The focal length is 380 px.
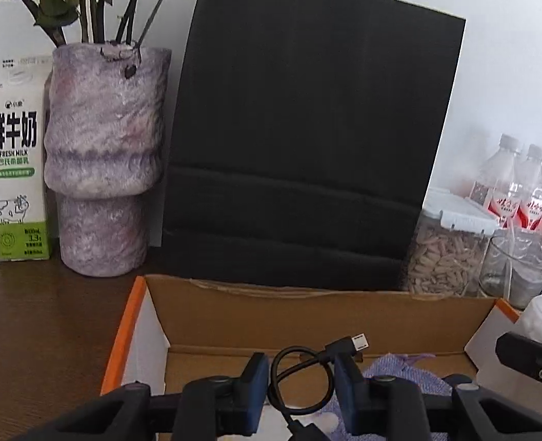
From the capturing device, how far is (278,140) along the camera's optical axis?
352mm

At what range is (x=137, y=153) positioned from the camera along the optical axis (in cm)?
35.1

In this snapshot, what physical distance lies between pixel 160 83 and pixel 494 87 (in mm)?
420

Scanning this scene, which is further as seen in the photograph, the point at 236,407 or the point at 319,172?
the point at 319,172

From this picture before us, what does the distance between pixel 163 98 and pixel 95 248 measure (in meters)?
0.168

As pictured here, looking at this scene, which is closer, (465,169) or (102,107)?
(102,107)

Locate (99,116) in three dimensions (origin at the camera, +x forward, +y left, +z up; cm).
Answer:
(31.6, 15.6, 9.8)

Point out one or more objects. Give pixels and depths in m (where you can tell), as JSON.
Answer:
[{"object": "purple cloth", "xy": [406, 372]}, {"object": "open cardboard box", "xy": [306, 307], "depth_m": 0.295}]

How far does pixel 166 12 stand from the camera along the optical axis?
0.386 m

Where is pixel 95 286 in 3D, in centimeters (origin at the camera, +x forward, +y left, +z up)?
(36.9, 18.6, -6.4)

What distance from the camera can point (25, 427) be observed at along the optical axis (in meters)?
0.194

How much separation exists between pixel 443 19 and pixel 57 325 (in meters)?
0.454

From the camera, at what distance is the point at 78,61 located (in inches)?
11.59

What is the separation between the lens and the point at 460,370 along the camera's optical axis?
317 mm

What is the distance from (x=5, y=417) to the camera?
19.6 cm

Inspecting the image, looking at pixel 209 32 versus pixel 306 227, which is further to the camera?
pixel 306 227

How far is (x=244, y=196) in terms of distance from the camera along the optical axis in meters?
0.367
